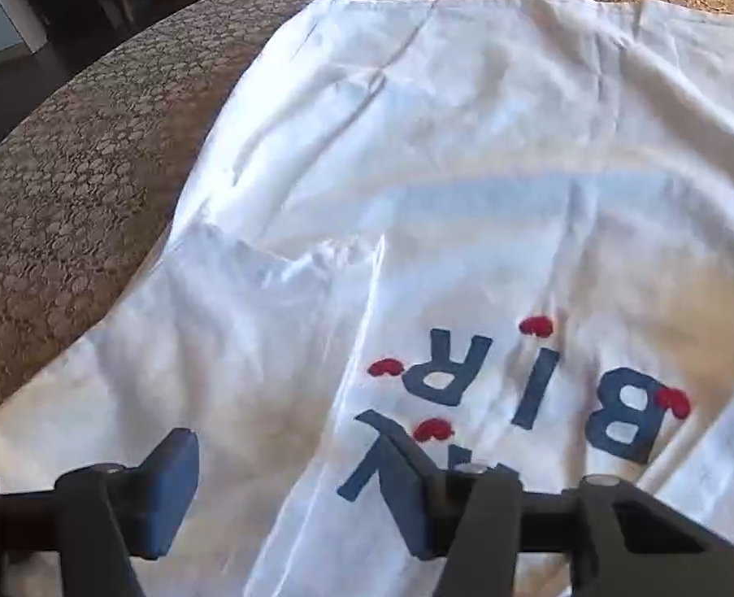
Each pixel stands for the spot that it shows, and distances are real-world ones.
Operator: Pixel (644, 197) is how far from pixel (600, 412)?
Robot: 0.099 m
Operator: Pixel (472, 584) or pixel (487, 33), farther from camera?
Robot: pixel (487, 33)
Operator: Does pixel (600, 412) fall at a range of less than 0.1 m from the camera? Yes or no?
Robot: no
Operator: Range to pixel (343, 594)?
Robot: 0.162 m
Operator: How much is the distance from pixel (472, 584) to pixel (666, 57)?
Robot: 0.310 m
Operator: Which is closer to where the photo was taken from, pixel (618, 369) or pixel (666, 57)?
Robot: pixel (618, 369)
